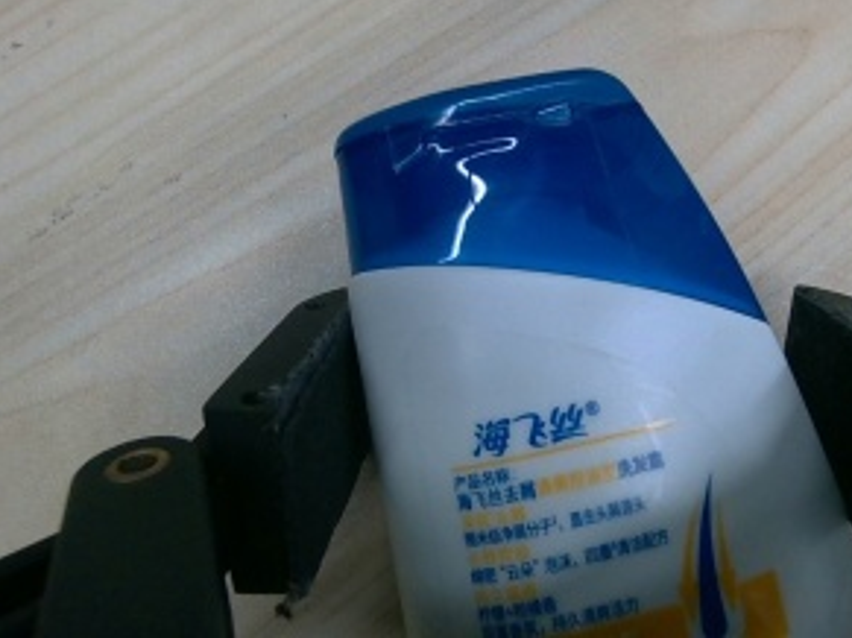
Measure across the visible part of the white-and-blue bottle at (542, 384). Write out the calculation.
Real size: about 5.1 cm
Edges: (371, 415), (778, 343)
Size in pixels = sqrt((778 - 371)^2 + (415 - 343)^2) = 413 px
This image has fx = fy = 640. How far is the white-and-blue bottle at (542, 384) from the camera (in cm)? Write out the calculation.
Distance from the camera = focal length * real size / size in pixels = 640 * 5.1 / 413 = 7.9 cm
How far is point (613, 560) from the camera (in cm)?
6.6
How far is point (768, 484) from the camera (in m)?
0.072
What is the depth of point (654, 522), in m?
0.067
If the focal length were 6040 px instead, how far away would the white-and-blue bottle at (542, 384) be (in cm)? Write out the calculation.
Distance from the camera = focal length * real size / size in pixels = 6040 * 5.1 / 413 = 74.6 cm
